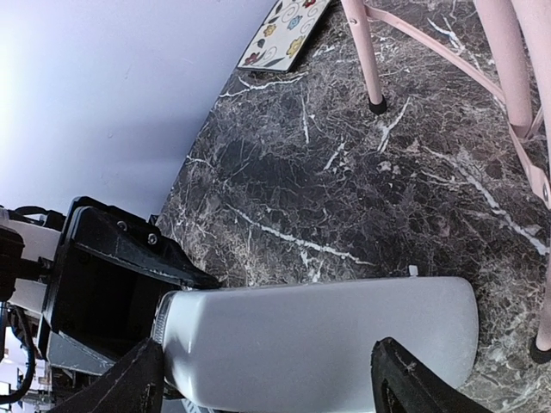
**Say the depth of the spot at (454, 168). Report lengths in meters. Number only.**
0.222

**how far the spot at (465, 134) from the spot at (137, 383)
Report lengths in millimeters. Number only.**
288

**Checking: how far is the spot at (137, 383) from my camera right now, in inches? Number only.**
2.8

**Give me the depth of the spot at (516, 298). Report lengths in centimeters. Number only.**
15.4

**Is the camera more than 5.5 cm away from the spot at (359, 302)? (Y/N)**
Y.

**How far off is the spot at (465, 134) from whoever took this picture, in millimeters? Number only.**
219

